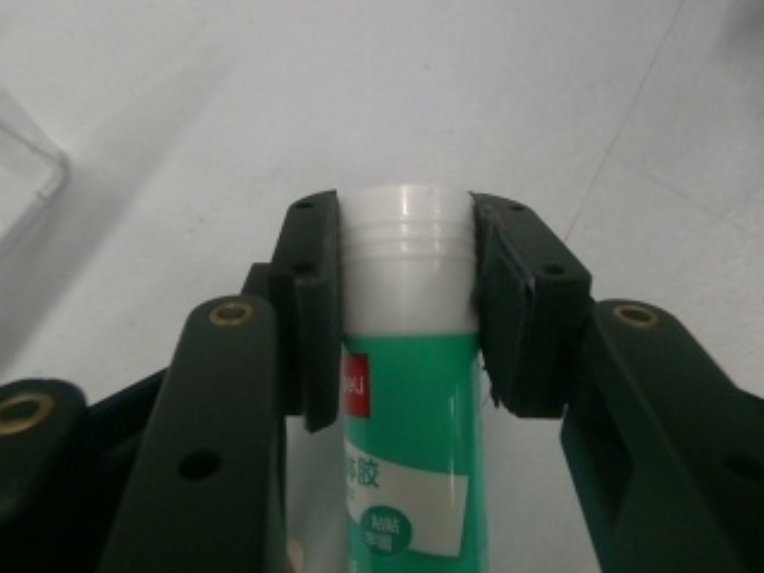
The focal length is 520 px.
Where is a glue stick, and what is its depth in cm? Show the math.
Position in the image: (409, 321)
Endpoints: (344, 382), (478, 377)
Apparent size = √((478 − 344)² + (382 − 377)²) = 134 px
Physical size ≈ 2.1 cm
Depth = focal length × physical size ÷ apparent size = 520 × 2.1 ÷ 134 = 8.1 cm
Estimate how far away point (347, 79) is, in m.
0.151
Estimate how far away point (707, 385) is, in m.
0.064
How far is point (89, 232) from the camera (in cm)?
13.2
